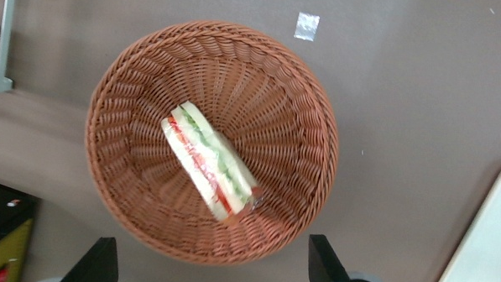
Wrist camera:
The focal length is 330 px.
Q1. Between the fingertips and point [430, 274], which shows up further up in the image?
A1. the fingertips

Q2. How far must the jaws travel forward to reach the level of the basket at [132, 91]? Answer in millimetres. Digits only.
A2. 246

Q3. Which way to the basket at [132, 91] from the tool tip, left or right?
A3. left

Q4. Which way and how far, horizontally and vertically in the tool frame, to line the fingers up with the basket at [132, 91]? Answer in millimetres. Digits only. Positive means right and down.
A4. (-112, -49)

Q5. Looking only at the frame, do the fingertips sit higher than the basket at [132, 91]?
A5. no

